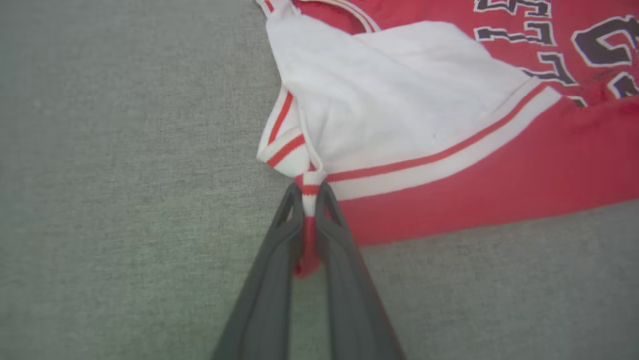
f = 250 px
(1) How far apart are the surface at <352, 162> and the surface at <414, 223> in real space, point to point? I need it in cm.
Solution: 4.4
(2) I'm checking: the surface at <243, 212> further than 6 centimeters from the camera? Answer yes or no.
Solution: yes
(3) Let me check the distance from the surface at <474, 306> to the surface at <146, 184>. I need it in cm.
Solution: 17.5
